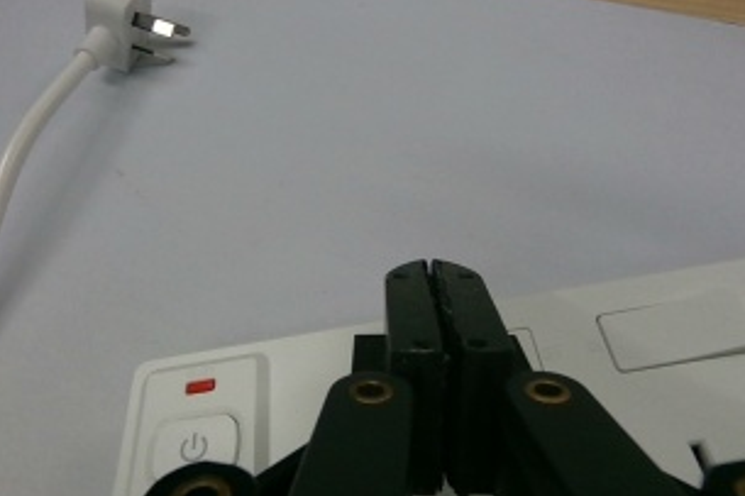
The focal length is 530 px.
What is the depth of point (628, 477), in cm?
5.4
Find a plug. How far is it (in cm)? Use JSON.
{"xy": [123, 20], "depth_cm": 22.0}
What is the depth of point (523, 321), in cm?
11.7
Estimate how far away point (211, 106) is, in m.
0.222
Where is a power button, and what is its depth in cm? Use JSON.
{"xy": [194, 438], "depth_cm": 11.1}
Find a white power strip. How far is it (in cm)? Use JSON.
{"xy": [734, 355], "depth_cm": 10.7}
